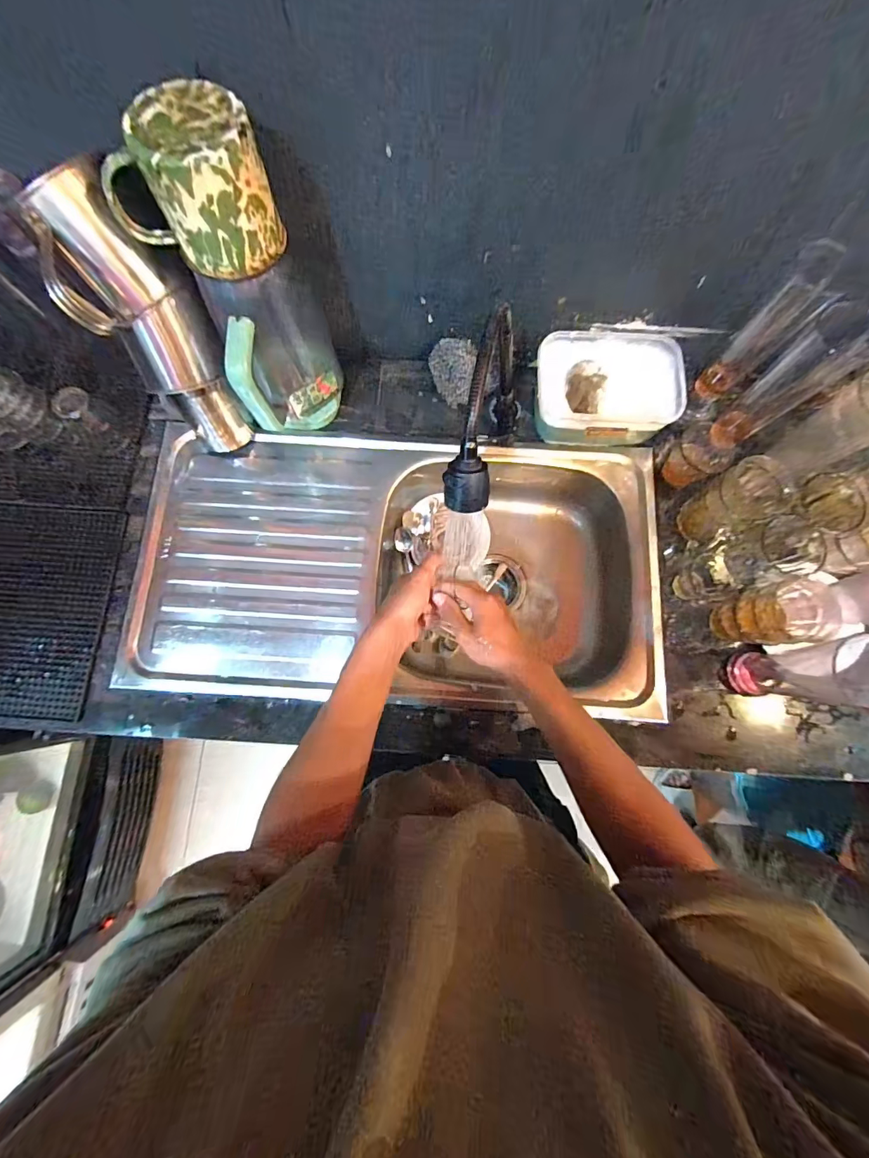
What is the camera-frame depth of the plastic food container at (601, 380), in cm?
63.6
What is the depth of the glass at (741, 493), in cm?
57.9
